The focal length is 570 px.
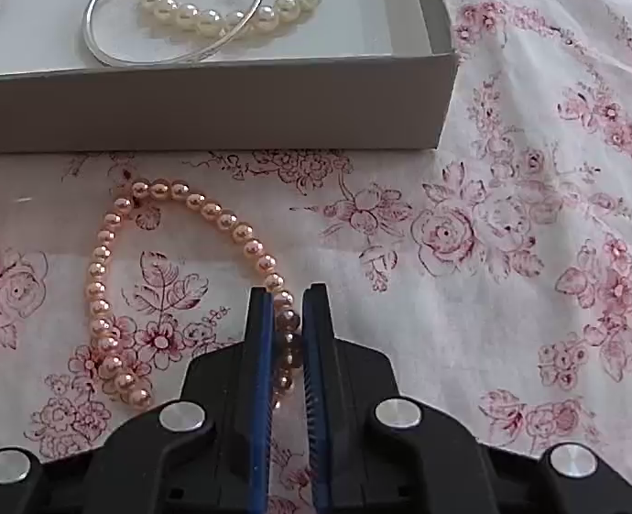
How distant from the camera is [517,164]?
155 mm

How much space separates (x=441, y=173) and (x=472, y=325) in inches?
1.79

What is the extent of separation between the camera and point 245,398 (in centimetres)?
8.5

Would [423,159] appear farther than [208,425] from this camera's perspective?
Yes

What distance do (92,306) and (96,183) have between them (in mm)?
39

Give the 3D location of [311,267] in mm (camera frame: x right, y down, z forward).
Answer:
(-1, 3, 138)

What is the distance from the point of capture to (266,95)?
0.134 meters

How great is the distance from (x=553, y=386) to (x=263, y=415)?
7.4cm

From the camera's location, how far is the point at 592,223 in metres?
0.144

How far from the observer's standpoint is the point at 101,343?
0.126 meters

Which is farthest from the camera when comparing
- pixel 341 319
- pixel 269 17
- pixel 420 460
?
pixel 269 17

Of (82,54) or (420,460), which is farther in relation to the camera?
(82,54)

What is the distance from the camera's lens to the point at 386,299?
0.439ft

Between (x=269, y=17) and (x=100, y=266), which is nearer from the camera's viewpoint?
(x=100, y=266)

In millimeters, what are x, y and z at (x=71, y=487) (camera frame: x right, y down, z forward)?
(-33, 33, 69)

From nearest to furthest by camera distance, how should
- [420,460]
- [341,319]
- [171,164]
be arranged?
[420,460] < [341,319] < [171,164]

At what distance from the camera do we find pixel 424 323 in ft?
0.428

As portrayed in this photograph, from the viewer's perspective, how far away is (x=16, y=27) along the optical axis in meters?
0.186

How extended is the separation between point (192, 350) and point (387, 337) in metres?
0.045

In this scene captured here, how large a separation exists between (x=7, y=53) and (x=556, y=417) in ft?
0.694

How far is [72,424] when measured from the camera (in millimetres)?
116

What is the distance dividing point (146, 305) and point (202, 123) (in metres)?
0.049

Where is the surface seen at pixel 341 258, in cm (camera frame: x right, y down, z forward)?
(0.6, 0.0, 13.9)
